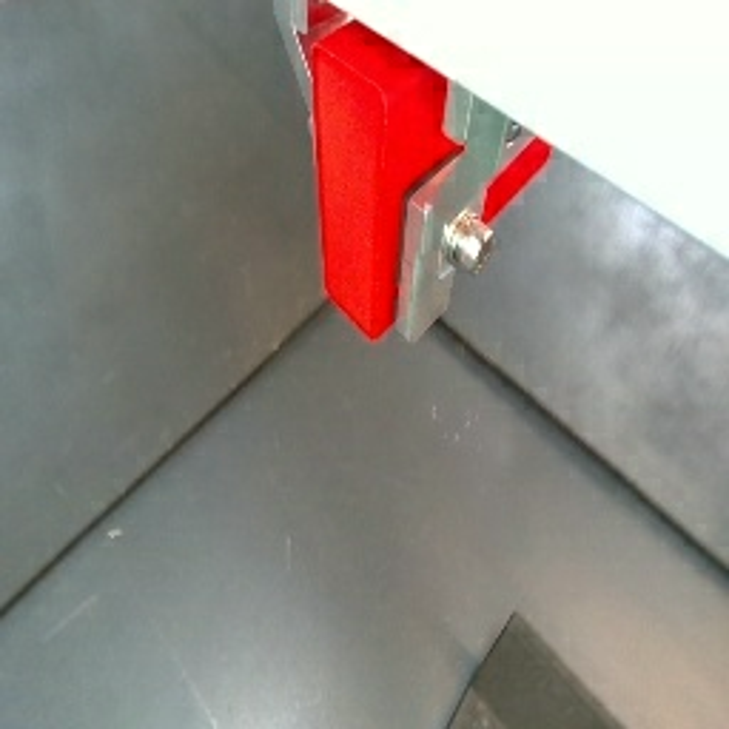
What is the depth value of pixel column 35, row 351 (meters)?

approx. 0.248 m

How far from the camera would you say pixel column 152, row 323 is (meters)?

approx. 0.282 m

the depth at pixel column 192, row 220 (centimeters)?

approx. 29.3 cm

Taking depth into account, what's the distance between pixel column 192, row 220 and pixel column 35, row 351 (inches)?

approx. 4.2 in

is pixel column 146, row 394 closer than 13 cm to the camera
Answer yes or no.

no

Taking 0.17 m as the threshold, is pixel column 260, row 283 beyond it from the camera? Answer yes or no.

yes

